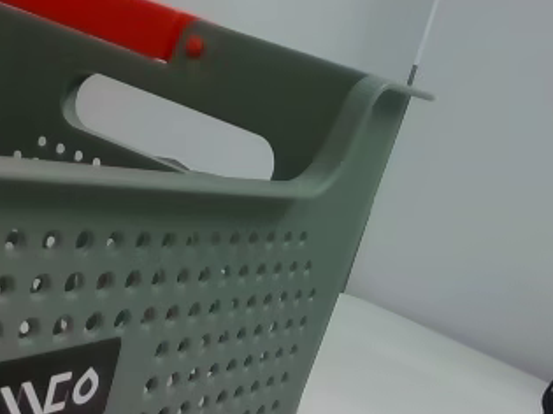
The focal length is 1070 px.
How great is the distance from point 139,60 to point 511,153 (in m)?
0.48

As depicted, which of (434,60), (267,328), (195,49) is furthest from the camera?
(434,60)

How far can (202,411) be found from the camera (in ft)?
1.03

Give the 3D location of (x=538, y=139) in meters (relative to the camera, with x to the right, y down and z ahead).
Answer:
(0.212, -0.055, 0.858)

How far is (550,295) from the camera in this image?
33.73 inches

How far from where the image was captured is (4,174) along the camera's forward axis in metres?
0.21

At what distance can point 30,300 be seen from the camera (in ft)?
0.77

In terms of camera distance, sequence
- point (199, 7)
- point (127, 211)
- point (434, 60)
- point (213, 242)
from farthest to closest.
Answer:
1. point (434, 60)
2. point (199, 7)
3. point (213, 242)
4. point (127, 211)

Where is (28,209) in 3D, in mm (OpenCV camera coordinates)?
(-51, 1, 222)

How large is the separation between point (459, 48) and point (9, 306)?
0.71 m

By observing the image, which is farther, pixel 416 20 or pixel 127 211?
pixel 416 20

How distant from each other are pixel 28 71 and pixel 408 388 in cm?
34.9

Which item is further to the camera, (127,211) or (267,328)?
(267,328)

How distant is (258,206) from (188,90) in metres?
0.16

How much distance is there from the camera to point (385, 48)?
851mm

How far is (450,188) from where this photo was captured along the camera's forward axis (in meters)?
0.90

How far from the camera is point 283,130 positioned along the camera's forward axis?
0.42 m

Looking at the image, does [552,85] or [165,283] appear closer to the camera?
[165,283]

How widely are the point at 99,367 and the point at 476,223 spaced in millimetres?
658

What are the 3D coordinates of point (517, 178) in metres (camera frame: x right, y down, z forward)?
(0.197, -0.024, 0.868)

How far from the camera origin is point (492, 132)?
87.7 cm

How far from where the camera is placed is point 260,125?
42.5 cm

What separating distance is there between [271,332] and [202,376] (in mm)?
38
